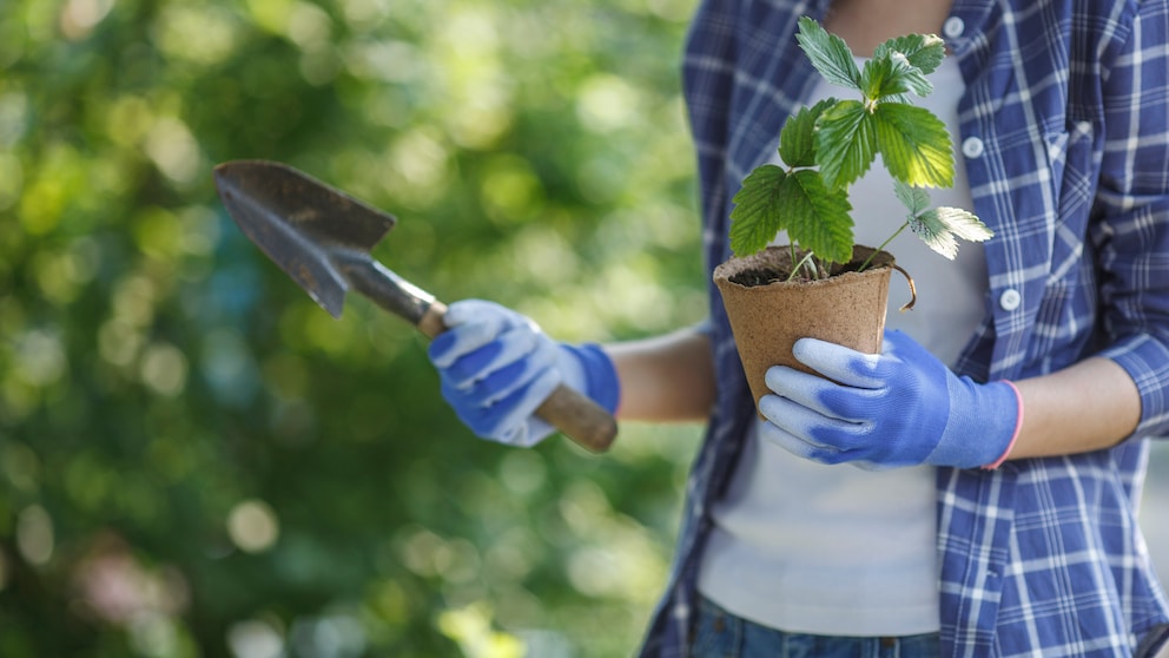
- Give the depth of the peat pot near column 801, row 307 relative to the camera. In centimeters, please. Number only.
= 103.4
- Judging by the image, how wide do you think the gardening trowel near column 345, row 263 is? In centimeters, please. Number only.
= 7.8
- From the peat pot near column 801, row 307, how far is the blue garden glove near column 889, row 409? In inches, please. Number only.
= 3.4
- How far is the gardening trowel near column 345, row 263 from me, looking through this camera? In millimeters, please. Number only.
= 1265
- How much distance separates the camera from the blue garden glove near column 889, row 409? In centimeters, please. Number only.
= 106.6
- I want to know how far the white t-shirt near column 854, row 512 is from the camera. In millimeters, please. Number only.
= 1185
